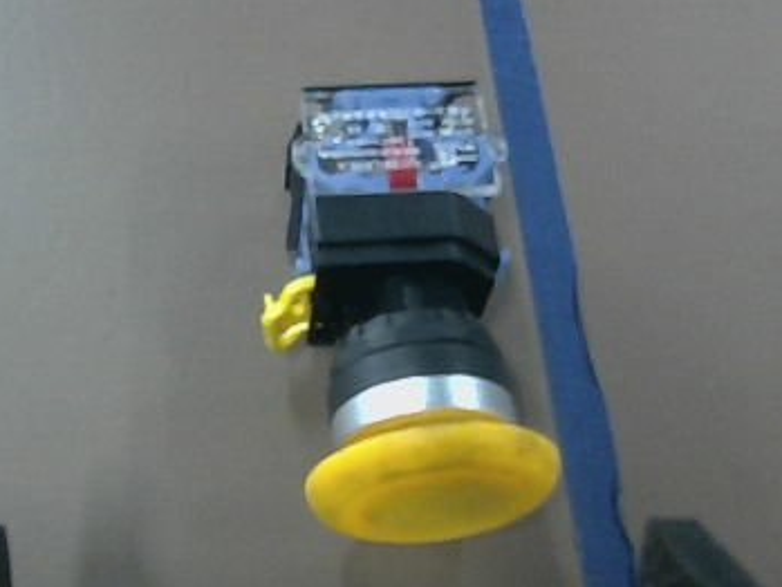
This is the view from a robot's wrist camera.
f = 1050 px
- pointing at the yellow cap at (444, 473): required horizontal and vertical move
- Right by 18 millimeters / up by 13 millimeters.
